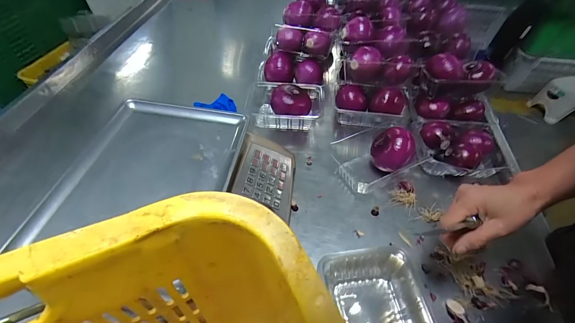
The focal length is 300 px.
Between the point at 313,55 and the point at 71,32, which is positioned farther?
the point at 71,32

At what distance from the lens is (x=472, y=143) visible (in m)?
0.594

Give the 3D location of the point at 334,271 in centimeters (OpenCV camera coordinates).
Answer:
(6.8, 16.1, 43.3)

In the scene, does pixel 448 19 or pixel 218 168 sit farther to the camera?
pixel 448 19

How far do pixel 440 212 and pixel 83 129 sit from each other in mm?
791

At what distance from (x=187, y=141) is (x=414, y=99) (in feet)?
1.885

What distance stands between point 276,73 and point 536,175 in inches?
21.86

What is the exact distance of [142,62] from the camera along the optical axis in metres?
0.837

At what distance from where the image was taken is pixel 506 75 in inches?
77.29

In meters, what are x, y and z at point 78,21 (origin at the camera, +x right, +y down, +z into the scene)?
(-1.221, -0.815, 1.724)

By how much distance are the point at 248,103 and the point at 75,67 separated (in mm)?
505

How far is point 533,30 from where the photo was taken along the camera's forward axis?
5.983ft

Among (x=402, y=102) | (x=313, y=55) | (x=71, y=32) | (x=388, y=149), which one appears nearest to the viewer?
(x=388, y=149)

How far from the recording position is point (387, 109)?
68.5 cm

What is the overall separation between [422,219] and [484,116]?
31.0 cm

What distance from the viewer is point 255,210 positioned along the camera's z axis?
20.0cm

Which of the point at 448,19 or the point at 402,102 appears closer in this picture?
the point at 402,102

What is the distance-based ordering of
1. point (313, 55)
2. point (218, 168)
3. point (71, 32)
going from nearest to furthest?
point (218, 168), point (313, 55), point (71, 32)

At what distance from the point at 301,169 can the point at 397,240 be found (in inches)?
8.89

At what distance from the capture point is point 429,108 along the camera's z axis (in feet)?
2.237

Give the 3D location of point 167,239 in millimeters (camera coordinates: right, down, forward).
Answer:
(-83, 54, 204)

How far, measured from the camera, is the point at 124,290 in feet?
0.708

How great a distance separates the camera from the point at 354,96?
0.683m
